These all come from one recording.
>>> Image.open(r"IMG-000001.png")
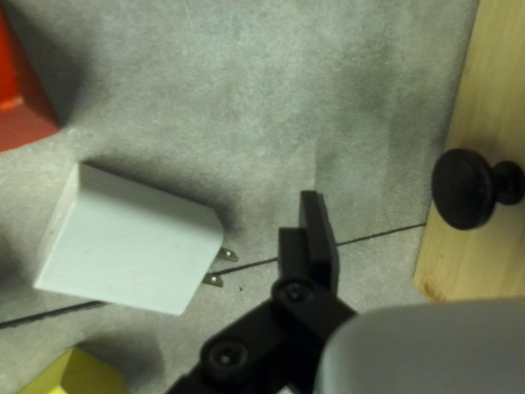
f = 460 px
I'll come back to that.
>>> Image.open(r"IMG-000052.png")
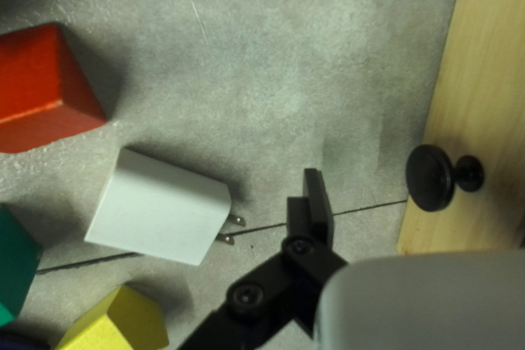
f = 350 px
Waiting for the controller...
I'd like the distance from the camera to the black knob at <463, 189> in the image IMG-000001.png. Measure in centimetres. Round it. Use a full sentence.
Measured from the camera, the black knob at <463, 189> in the image IMG-000001.png is 18 centimetres away.

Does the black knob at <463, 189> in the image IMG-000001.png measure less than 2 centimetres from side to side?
No.

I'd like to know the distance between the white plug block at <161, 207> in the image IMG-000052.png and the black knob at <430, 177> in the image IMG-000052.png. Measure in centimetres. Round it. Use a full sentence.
The straight-line distance between the white plug block at <161, 207> in the image IMG-000052.png and the black knob at <430, 177> in the image IMG-000052.png is 12 centimetres.

